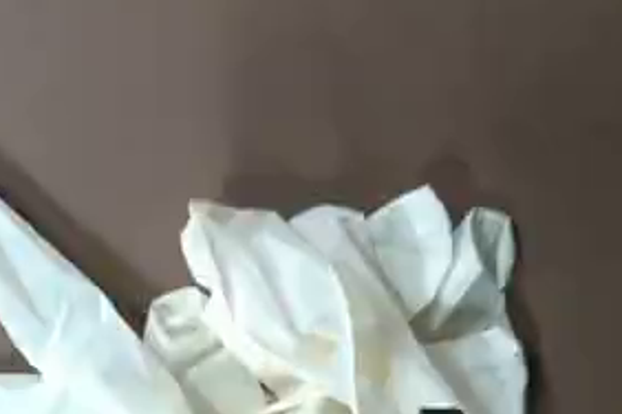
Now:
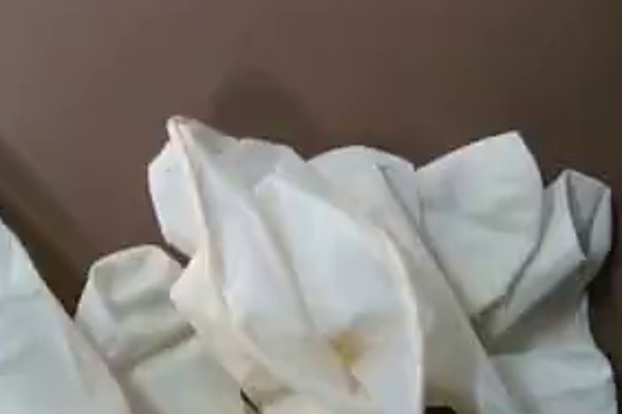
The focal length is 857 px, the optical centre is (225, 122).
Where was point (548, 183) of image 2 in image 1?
[458, 220]
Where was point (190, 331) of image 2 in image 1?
[220, 342]
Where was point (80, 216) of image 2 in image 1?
[142, 272]
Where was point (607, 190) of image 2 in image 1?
[507, 219]
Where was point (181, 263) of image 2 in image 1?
[208, 297]
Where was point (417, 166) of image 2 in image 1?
[367, 215]
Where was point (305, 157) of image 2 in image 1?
[285, 218]
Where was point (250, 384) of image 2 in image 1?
[262, 375]
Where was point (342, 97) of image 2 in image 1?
[310, 174]
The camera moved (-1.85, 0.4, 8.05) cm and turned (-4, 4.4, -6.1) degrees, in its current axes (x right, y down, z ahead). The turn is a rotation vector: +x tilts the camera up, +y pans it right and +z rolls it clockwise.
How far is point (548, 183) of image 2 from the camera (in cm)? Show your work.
In image 1: (458, 220)
Lens distortion: small
Without the rotation = (458, 220) rotated by (4, -4.4, 6.1) degrees = (379, 179)
Disparity in x = 379 - 548 = -169 px
Pixels from centre = 379 - 225 = 154 px
Depth = (focal length · move right - pixels from centre · move ahead) / disparity = (857 · (-1.85) - 154 · 8.05) / (-169) = (-1585.45 - 1239.7) / (-169) = -2825.15 / (-169) = 16.7 cm
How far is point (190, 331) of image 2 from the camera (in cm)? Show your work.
In image 1: (220, 342)
Lens distortion: small
Without the rotation = (220, 342) rotated by (4, -4.4, 6.1) degrees = (135, 275)
Disparity in y = 275 - 331 = -56 px
Pixels from centre = 275 - 122 = 153 px
Depth = (focal length · move down - pixels from centre · move ahead) / disparity = (857 · 0.4 - 153 · 8.05) / (-56) = (342.8 - 1231.65) / (-56) = -888.85 / (-56) = 15.9 cm
